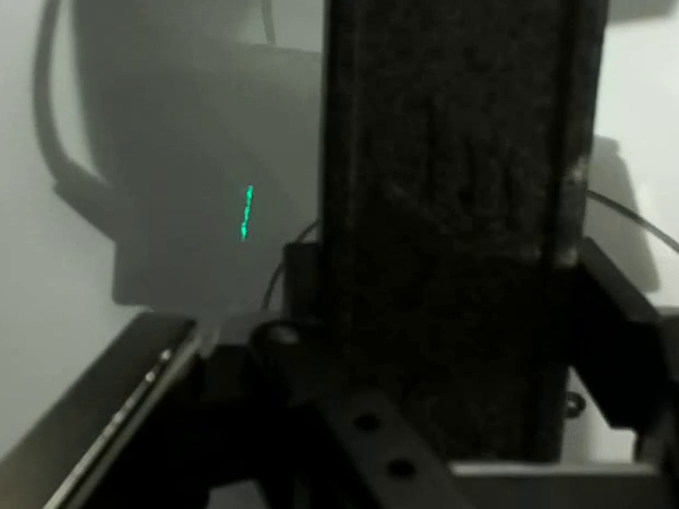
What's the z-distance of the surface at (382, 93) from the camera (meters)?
0.156 m.
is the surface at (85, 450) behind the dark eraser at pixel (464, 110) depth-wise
Nope.
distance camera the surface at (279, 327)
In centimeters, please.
12.5 cm.
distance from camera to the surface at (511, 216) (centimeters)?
15.8 cm.
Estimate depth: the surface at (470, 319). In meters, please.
0.160 m.
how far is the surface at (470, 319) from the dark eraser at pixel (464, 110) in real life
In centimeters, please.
4.1 cm.
